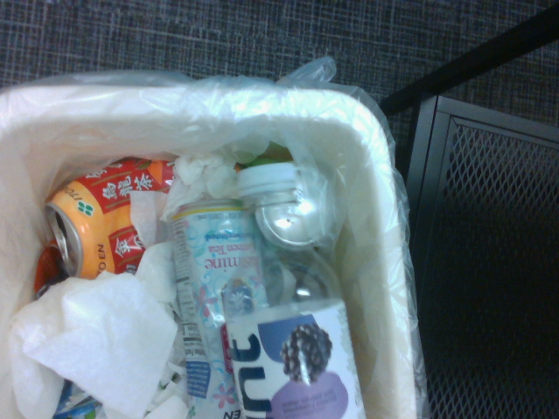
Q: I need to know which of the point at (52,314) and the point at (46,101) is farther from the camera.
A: point at (52,314)
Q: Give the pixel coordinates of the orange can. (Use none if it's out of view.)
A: (88,219)
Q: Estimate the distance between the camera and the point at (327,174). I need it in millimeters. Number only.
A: 306
